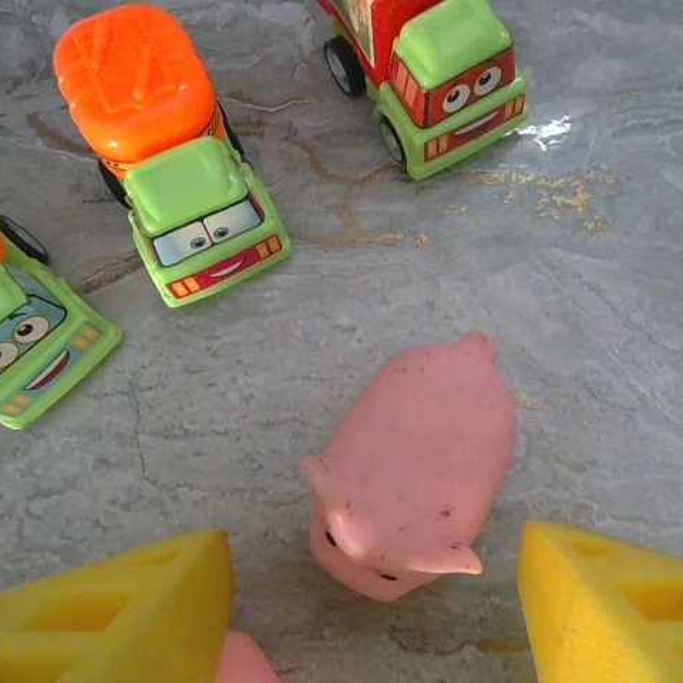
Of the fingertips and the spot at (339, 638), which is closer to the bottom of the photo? The spot at (339, 638) is nearer the bottom of the photo than the fingertips.
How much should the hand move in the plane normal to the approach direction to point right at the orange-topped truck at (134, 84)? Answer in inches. To center the orange-topped truck at (134, 84) on the tool axis, the gripper moves 1.7 in to the left and 2.8 in up.
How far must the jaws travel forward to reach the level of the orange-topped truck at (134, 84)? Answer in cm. The orange-topped truck at (134, 84) is 3.7 cm ahead.
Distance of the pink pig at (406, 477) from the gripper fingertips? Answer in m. The fingertips are 0.015 m from the pink pig at (406, 477).
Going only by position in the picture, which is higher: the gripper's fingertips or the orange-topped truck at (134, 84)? In the picture, the orange-topped truck at (134, 84) appears higher than the gripper's fingertips.
